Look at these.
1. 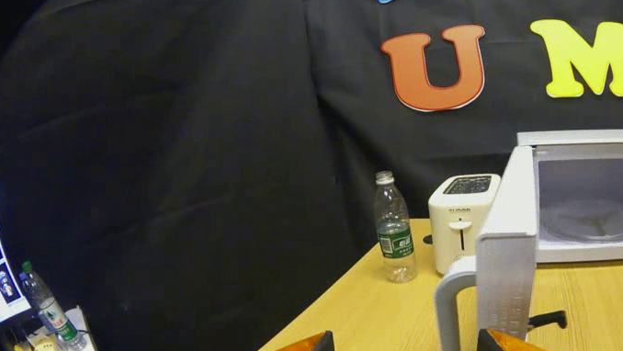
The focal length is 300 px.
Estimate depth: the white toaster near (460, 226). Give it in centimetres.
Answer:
39.1 cm
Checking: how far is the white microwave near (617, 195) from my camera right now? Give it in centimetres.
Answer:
35.1 cm
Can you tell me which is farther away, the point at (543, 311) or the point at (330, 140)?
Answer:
the point at (330, 140)
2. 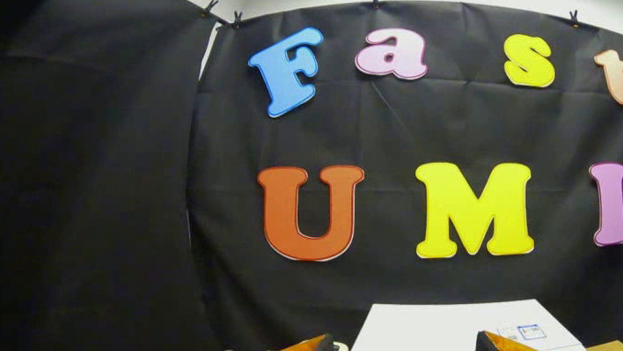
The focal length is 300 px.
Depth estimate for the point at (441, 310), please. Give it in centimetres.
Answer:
49.7 cm
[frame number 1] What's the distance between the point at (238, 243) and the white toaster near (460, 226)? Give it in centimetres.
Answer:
57.4 cm
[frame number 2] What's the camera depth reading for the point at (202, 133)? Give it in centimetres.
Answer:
89.2 cm
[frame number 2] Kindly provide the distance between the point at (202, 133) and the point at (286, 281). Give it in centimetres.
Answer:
56.2 cm
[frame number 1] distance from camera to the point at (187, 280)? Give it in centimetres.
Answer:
68.7 cm
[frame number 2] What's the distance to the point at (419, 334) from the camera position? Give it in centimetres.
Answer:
41.0 cm
